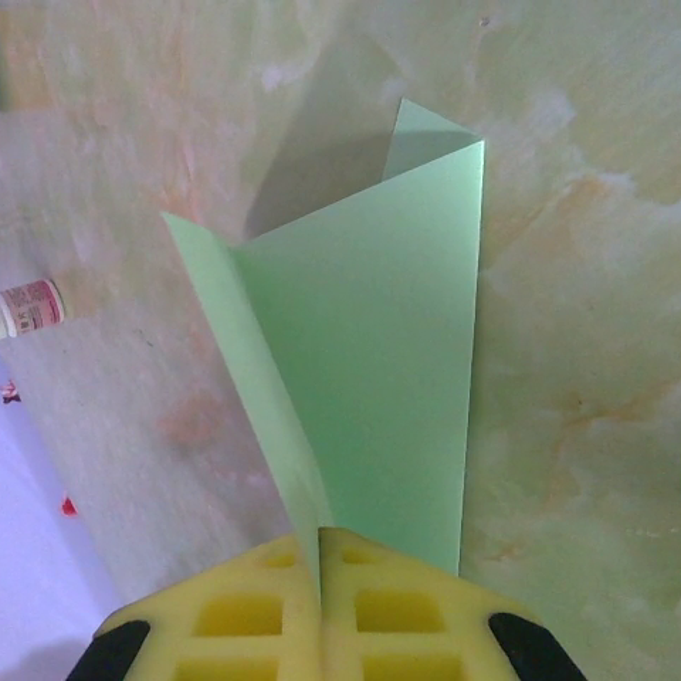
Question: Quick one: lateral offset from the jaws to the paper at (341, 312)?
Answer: Right: 5 mm

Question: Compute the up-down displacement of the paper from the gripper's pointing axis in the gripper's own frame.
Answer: Up: 28 mm

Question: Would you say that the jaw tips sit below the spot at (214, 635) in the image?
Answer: No

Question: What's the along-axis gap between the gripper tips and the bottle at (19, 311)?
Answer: 234 mm

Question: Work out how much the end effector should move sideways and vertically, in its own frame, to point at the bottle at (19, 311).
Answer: Left: 174 mm, down: 48 mm

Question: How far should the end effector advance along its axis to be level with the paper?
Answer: 40 mm

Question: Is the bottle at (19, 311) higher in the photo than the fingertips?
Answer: Yes

